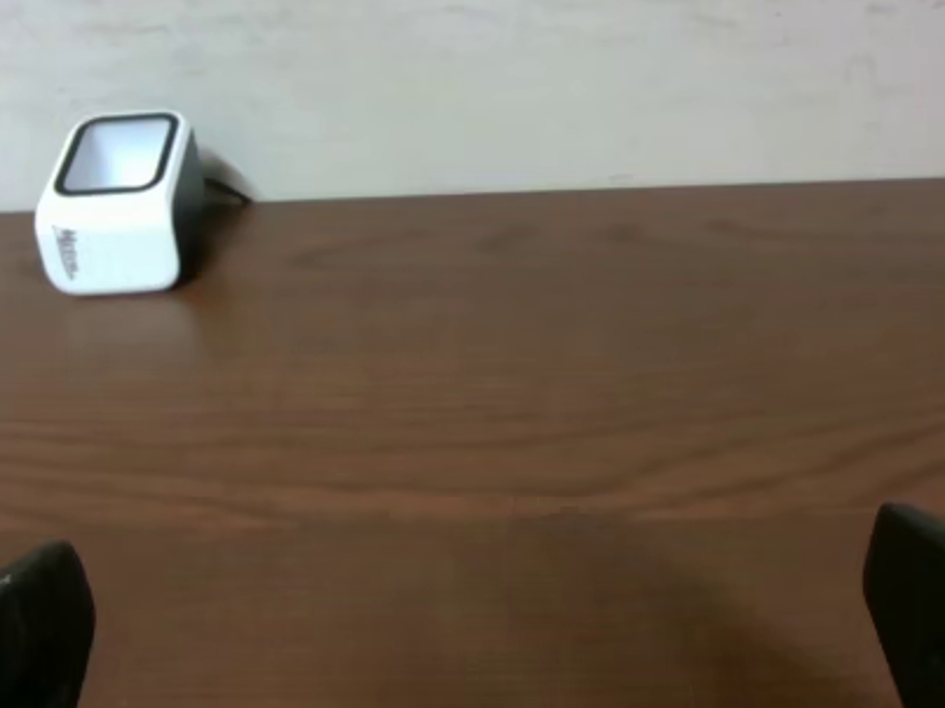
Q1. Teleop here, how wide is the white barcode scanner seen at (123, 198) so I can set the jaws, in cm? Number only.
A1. 10.2

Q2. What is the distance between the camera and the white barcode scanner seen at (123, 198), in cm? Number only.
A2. 47.3

